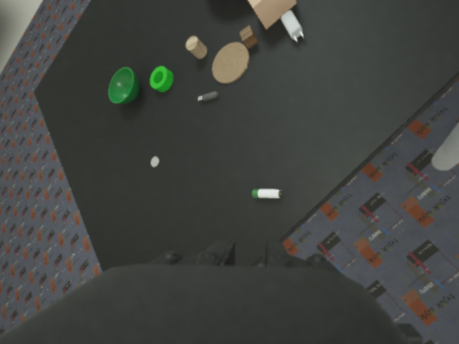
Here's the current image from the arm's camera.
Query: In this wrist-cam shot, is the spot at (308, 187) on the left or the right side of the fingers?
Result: right
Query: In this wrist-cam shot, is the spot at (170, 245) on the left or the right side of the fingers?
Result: left
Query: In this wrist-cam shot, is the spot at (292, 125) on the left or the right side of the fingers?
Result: right
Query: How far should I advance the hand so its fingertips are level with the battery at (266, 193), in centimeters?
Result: 29.6 centimeters
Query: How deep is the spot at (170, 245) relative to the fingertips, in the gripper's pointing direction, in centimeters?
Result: 37.7 centimeters
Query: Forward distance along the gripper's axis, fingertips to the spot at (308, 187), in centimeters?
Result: 28.3 centimeters
